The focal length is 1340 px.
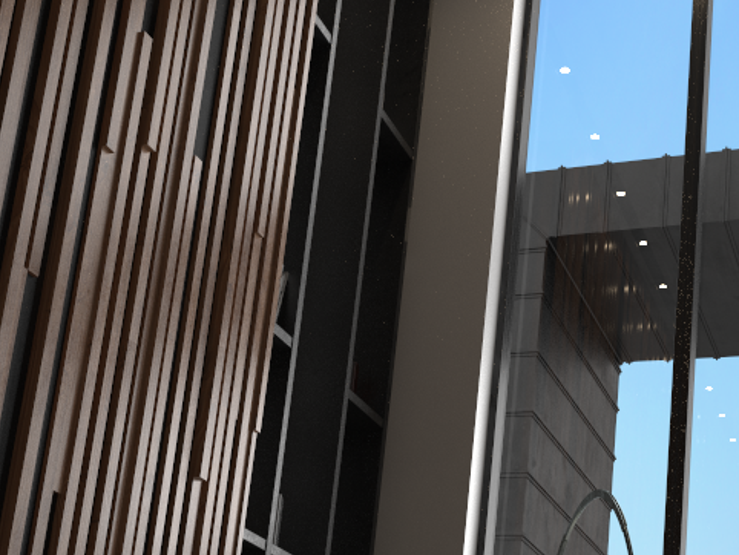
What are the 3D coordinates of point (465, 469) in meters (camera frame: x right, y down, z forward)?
(0.42, 0.84, 5.85)

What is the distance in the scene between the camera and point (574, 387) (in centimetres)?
612

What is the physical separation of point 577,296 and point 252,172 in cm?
214

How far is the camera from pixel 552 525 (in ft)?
19.2

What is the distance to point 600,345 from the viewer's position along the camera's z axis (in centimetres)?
616

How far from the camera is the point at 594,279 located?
6313mm

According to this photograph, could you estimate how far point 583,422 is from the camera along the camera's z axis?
6.03 meters

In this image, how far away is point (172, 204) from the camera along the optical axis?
423 centimetres

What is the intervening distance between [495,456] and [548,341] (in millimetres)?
605

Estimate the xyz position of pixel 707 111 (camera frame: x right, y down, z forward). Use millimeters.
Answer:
(1560, -745, 6464)

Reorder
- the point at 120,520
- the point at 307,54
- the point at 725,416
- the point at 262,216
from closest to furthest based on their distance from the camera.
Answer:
the point at 120,520, the point at 262,216, the point at 307,54, the point at 725,416

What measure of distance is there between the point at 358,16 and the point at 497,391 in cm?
186

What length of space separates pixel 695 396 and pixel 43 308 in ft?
10.7

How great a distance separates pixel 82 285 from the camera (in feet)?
12.3

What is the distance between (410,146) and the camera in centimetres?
665

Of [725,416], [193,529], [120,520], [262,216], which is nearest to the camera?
[120,520]

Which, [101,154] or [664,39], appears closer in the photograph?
[101,154]

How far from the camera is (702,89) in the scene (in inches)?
252

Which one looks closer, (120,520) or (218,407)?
(120,520)

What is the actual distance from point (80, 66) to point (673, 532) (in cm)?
312

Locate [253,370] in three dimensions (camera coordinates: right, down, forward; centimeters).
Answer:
(-40, 32, 461)

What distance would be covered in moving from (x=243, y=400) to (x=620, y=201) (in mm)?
2589

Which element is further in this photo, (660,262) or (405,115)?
(405,115)
